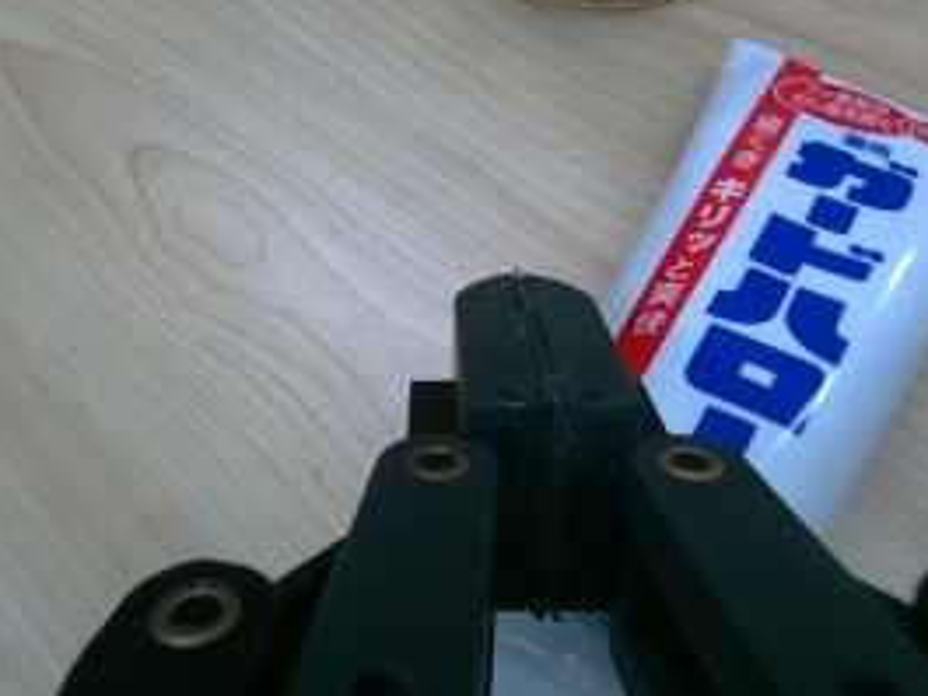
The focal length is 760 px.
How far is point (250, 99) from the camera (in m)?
0.178
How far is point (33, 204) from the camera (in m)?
0.171
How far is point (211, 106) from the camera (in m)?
0.178
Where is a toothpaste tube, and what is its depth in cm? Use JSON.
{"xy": [835, 208], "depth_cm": 12.4}
